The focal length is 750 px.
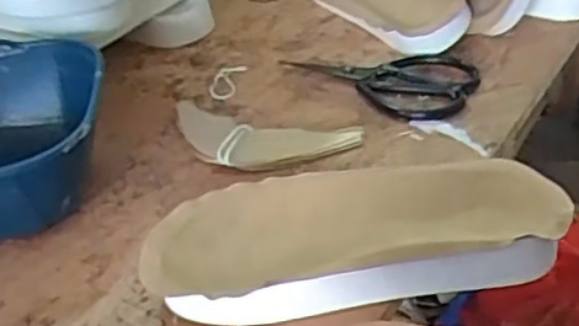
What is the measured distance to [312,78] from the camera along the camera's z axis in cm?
65.0

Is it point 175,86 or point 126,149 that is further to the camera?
point 175,86

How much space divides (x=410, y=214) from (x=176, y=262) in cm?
14.1

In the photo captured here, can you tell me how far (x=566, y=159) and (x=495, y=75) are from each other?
1045 mm

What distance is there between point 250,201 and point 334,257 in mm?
80

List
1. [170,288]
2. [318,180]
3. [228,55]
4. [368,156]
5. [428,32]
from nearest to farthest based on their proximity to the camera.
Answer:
[170,288] < [318,180] < [368,156] < [428,32] < [228,55]

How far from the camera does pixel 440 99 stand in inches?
23.47

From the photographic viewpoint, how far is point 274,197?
0.478m

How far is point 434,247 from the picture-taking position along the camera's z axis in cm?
41.0

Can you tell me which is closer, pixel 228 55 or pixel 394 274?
pixel 394 274

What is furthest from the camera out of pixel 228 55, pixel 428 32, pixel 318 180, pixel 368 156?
pixel 228 55

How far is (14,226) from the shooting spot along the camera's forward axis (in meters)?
0.496

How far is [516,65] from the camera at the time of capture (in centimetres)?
62.5

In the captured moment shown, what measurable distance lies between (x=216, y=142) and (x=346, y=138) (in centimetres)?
10.0

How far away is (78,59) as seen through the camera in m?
0.592

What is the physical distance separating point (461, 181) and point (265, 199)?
0.404 ft

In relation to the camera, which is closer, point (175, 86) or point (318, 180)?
point (318, 180)

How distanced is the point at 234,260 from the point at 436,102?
23.8cm

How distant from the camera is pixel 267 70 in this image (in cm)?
67.7

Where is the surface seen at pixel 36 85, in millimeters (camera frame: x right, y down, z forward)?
(-200, -61, 606)

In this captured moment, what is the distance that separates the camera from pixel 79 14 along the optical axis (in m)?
0.613

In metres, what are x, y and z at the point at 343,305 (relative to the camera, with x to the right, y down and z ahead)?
(0.031, 0.081, 0.424)

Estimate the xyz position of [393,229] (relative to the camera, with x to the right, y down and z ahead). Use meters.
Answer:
(0.062, 0.039, 0.442)
